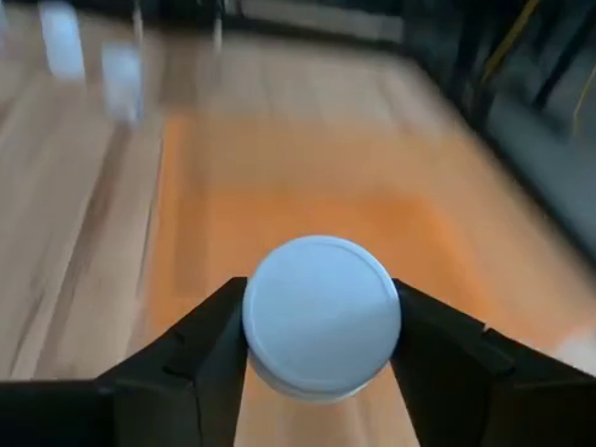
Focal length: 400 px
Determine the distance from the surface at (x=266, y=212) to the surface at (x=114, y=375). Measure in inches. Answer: around 10.6 inches
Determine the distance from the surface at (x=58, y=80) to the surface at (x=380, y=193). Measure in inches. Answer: around 13.5 inches
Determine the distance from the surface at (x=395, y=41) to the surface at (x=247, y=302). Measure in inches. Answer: around 26.9 inches
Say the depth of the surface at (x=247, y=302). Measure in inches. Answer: around 3.5 inches
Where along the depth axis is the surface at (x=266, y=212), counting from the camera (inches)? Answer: around 12.8 inches
